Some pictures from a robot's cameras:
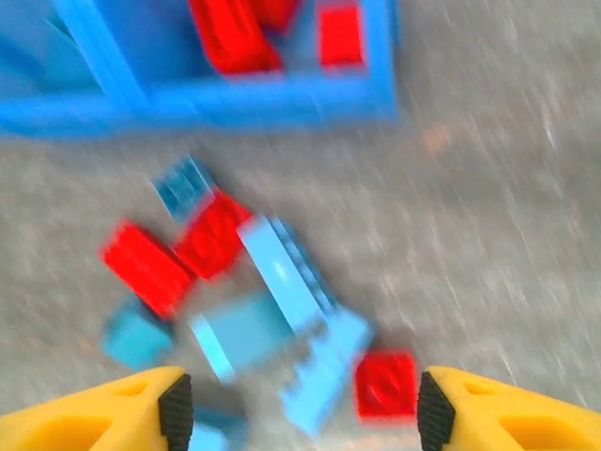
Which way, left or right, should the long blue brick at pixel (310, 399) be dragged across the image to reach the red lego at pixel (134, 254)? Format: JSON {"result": "left"}
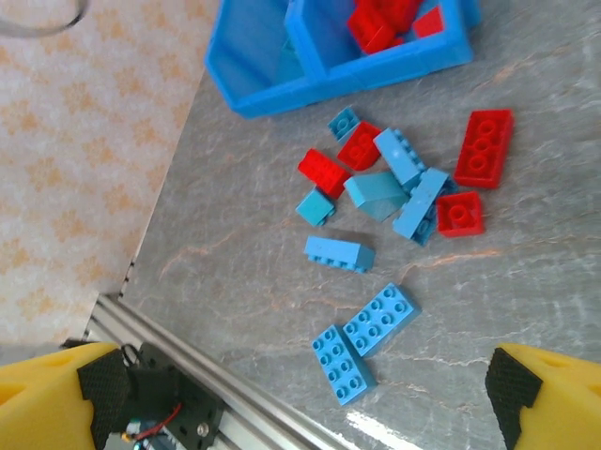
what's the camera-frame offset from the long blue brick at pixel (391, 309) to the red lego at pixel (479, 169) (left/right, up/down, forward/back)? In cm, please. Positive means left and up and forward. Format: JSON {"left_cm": -6.9, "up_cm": 11.9, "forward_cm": -1.5}
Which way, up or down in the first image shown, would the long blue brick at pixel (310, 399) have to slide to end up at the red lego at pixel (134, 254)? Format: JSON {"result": "up"}
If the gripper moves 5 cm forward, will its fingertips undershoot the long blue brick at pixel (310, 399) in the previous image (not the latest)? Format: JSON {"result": true}
